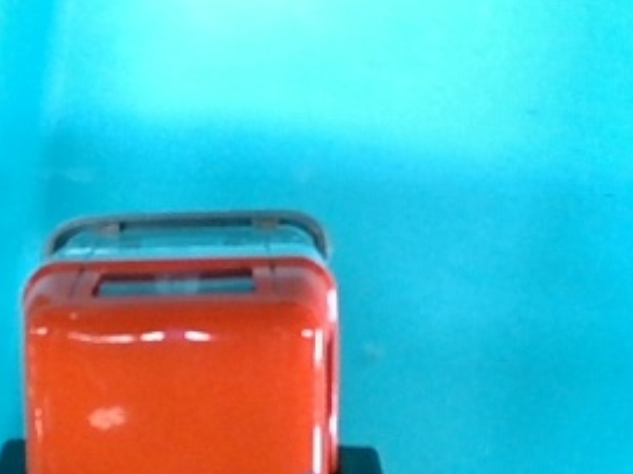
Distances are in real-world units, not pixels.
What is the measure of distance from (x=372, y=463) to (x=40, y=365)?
0.058 meters

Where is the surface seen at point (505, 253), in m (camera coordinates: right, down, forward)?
(0.059, 0.005, 0.289)

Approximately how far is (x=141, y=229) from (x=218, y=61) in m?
0.121

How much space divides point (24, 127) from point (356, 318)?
0.382 ft

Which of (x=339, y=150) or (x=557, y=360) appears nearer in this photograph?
(x=339, y=150)

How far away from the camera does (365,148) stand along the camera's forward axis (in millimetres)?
277

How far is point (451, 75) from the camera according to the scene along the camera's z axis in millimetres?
276

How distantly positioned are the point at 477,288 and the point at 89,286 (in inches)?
7.17

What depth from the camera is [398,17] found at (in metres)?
0.270

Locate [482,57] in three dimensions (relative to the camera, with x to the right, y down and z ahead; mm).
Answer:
(50, -55, 276)

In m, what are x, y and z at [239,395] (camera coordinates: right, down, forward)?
(-0.011, 0.022, 0.125)

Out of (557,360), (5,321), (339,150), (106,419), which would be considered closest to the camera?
(106,419)

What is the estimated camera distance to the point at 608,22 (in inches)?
10.97

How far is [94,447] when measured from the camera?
0.124 meters

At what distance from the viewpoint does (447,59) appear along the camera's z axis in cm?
27.4

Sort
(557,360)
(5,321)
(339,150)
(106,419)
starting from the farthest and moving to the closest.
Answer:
(557,360), (339,150), (5,321), (106,419)

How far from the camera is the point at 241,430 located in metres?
0.126

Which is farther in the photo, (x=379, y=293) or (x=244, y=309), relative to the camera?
(x=379, y=293)

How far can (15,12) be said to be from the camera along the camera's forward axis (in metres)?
0.219

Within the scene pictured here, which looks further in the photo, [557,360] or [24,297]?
[557,360]

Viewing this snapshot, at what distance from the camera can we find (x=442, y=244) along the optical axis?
0.286m

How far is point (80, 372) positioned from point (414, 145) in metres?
0.174

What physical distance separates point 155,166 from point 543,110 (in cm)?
12.0
